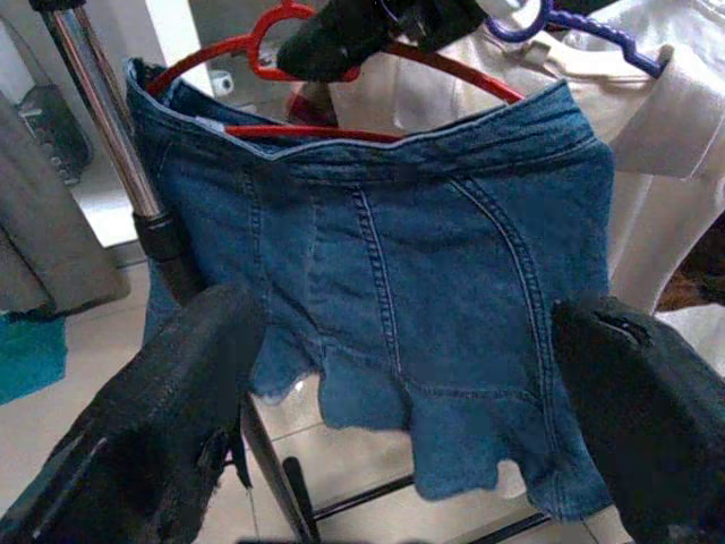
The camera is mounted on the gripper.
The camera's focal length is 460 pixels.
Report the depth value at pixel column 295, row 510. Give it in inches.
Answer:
It's 24.0 inches away.
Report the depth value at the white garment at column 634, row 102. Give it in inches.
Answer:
It's 11.4 inches away.
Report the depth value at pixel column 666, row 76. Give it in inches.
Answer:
It's 10.7 inches away.
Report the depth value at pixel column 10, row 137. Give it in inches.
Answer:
It's 35.0 inches away.
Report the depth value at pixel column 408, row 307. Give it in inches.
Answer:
It's 12.5 inches away.
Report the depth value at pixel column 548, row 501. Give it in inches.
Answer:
It's 14.4 inches away.
